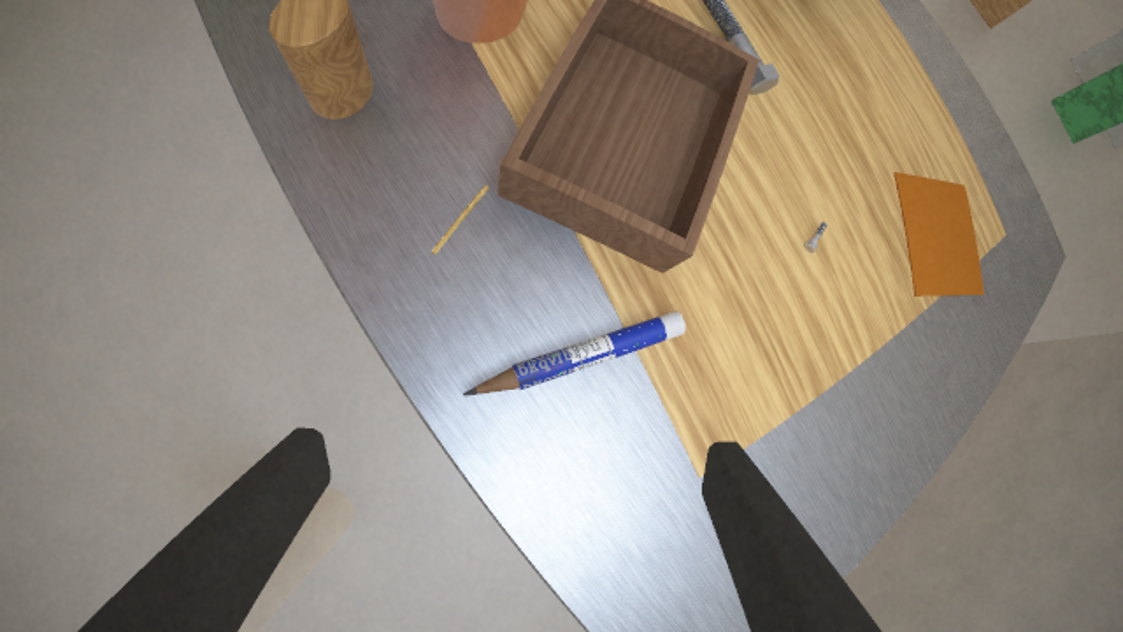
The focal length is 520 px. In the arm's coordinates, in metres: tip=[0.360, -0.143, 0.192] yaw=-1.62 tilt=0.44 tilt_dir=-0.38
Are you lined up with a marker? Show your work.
Marker: at (585, 355)
Where the gripper would land: (491, 408)
Gap right in the picture: about 0.052 m
Gap up in the picture: about 0.032 m
Picture right, in the arm's axes = (cos(yaw), sin(yaw)) = (cos(-1.62), sin(-1.62)) = (-0.049, -0.999)
Picture up, in the arm's axes = (-sin(yaw), cos(yaw)) = (0.999, -0.049)
Move = gap right * picture right + gap up * picture up = 0.052 * (-0.049, -0.999) + 0.032 * (0.999, -0.049) = (0.029, -0.054) m
Target = tip + move = (0.360, -0.143) + (0.029, -0.054) = (0.389, -0.197) m
Distance to move = sqrt(0.029^2 + (-0.054)^2) = 0.061 m
Lined up (within 0.02 m)? 0.061 >= 0.02, so no
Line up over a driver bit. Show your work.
Driver bit: at (460, 220)
Where the gripper would land: (491, 408)
Gap right in the picture: about -0.022 m
Gap up in the picture: about 0.111 m
Picture right, in the arm's axes = (cos(yaw), sin(yaw)) = (cos(-1.62), sin(-1.62)) = (-0.049, -0.999)
Picture up, in the arm's axes = (-sin(yaw), cos(yaw)) = (0.999, -0.049)
Move = gap right * picture right + gap up * picture up = -0.022 * (-0.049, -0.999) + 0.111 * (0.999, -0.049) = (0.112, 0.017) m
Target = tip + move = (0.360, -0.143) + (0.112, 0.017) = (0.472, -0.126) m
Distance to move = sqrt(0.112^2 + 0.017^2) = 0.113 m
Already lined up (within 0.02 m)? 0.113 >= 0.02, so no
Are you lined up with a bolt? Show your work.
Bolt: at (815, 239)
Where the gripper would land: (491, 408)
Gap right in the picture: about 0.220 m
Gap up in the picture: about 0.115 m
Picture right, in the arm's axes = (cos(yaw), sin(yaw)) = (cos(-1.62), sin(-1.62)) = (-0.049, -0.999)
Picture up, in the arm's axes = (-sin(yaw), cos(yaw)) = (0.999, -0.049)
Move = gap right * picture right + gap up * picture up = 0.220 * (-0.049, -0.999) + 0.115 * (0.999, -0.049) = (0.104, -0.225) m
Target = tip + move = (0.360, -0.143) + (0.104, -0.225) = (0.464, -0.368) m
Distance to move = sqrt(0.104^2 + (-0.225)^2) = 0.248 m
Lined up (within 0.02 m)? 0.248 >= 0.02, so no
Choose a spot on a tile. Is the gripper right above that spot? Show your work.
Tile: at (939, 237)
Where the gripper would land: (491, 408)
Gap right in the picture: about 0.372 m
Gap up in the picture: about 0.134 m
Picture right, in the arm's axes = (cos(yaw), sin(yaw)) = (cos(-1.62), sin(-1.62)) = (-0.049, -0.999)
Picture up, in the arm's axes = (-sin(yaw), cos(yaw)) = (0.999, -0.049)
Move = gap right * picture right + gap up * picture up = 0.372 * (-0.049, -0.999) + 0.134 * (0.999, -0.049) = (0.116, -0.378) m
Target = tip + move = (0.360, -0.143) + (0.116, -0.378) = (0.476, -0.521) m
Distance to move = sqrt(0.116^2 + (-0.378)^2) = 0.395 m
Lined up (within 0.02 m)? 0.395 >= 0.02, so no
